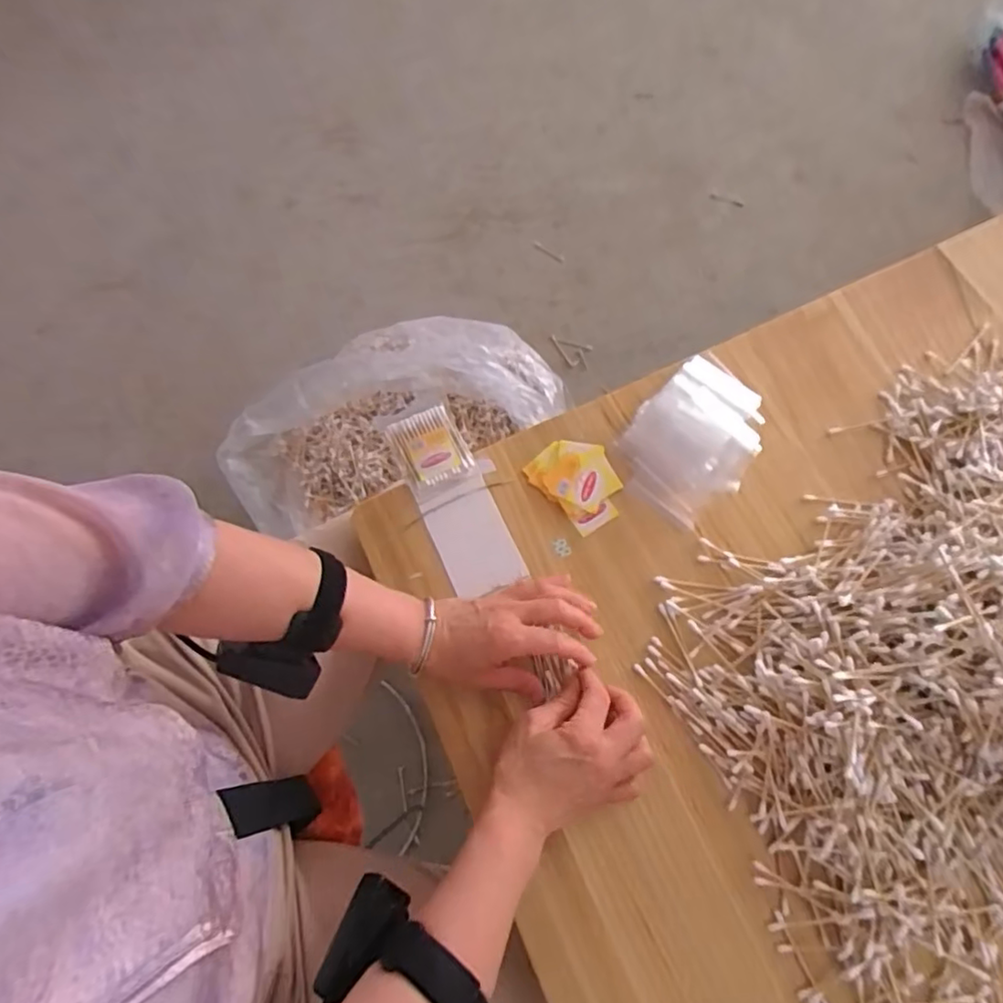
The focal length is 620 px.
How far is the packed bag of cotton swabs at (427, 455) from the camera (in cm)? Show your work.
Endpoints: (414, 411), (452, 496)
Actual span ≈ 8.2 cm
Apparent span = sqrt((452 - 414)^2 + (496 - 411)^2) = 93 px
Distance from the camera = focal length * actual span / apparent span = 620 * 8.2 / 93 = 54.7 cm
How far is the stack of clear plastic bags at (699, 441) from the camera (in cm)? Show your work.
Endpoints: (739, 379), (644, 500)
Actual span ≈ 13.0 cm
Apparent span = sqrt((739 - 644)^2 + (500 - 379)^2) = 154 px
Distance from the camera = focal length * actual span / apparent span = 620 * 13.0 / 154 = 52.3 cm
